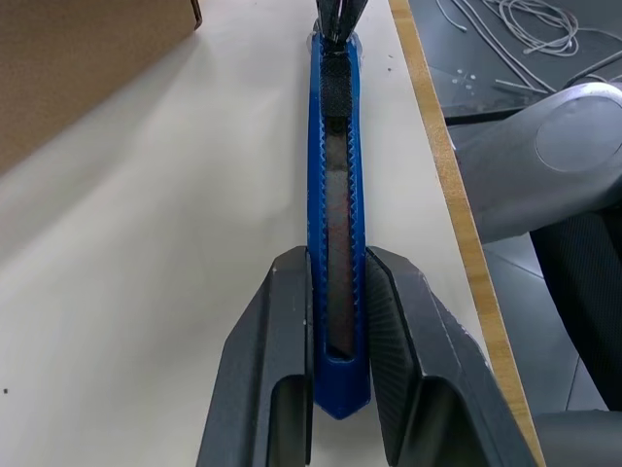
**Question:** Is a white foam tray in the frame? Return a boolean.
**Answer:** false

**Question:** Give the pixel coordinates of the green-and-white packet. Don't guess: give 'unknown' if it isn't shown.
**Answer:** unknown

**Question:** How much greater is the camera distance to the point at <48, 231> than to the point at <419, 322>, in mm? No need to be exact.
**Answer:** 44 mm

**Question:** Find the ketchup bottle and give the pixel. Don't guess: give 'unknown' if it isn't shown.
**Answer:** unknown

